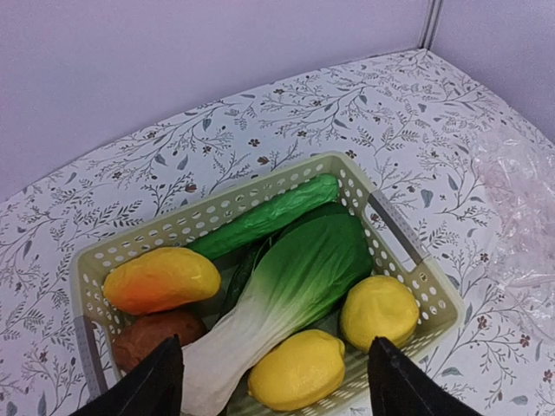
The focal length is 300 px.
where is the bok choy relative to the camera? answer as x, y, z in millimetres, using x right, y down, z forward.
(38, 46, 249)

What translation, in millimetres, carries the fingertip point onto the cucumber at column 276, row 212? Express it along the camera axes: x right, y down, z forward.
(1, -43, 195)

